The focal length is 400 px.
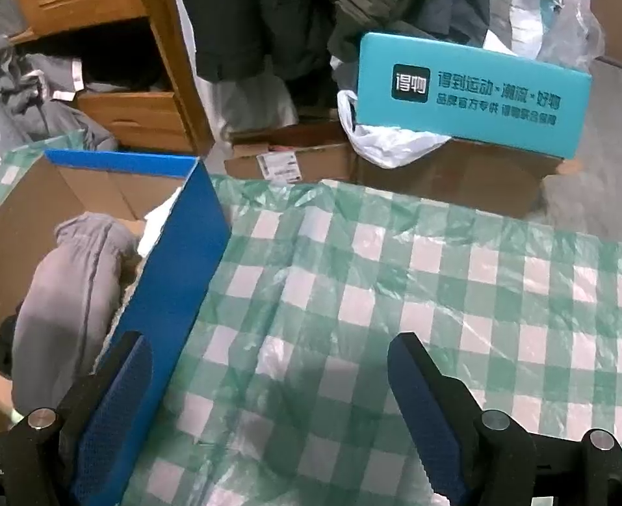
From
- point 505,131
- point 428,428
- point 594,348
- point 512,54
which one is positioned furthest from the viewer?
point 505,131

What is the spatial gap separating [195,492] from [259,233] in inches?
10.14

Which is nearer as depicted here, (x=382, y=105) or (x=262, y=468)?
(x=262, y=468)

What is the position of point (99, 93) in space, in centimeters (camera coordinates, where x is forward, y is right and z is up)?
(89.0, -55.2, 41.9)

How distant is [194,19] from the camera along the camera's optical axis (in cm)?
55.3

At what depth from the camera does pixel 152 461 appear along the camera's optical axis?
0.950 ft

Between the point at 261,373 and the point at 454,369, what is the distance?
16.8 centimetres

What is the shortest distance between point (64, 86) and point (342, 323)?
1.00 metres

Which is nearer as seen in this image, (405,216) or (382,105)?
(405,216)

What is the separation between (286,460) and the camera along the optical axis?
28.6cm

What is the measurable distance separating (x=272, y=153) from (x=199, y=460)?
1.996 feet

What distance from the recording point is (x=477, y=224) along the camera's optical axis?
382 millimetres

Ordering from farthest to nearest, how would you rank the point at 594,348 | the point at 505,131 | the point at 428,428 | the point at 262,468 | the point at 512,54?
the point at 505,131 → the point at 512,54 → the point at 594,348 → the point at 262,468 → the point at 428,428

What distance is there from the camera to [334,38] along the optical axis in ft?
1.67

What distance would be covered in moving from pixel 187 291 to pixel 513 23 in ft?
1.80

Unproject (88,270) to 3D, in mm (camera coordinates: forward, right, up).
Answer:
(328, -203, -17)

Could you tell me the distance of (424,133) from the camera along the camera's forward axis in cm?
54.1

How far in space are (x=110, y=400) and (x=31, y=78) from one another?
3.602ft

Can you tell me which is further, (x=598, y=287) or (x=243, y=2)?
(x=243, y=2)

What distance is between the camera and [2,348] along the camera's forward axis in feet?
1.01

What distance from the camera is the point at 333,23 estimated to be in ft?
1.90

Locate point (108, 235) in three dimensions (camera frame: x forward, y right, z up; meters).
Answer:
(0.354, -0.196, 0.016)

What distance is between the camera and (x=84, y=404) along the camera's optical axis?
0.08 m
